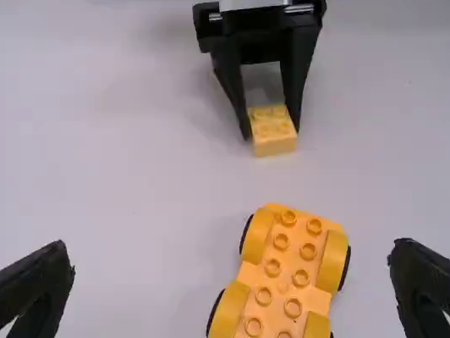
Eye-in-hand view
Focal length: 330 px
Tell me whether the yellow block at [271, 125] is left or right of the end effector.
right
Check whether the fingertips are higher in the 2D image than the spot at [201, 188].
no
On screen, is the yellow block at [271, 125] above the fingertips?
yes
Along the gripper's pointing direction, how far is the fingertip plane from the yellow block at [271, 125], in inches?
6
